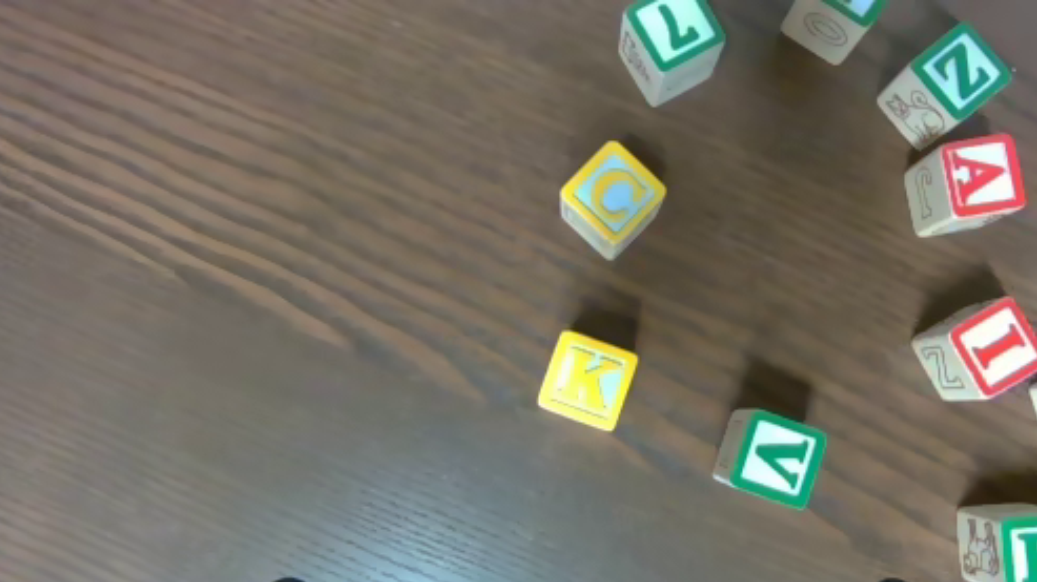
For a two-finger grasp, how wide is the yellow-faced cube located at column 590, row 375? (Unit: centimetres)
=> 2.9 centimetres
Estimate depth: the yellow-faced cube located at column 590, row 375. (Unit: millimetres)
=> 251 millimetres
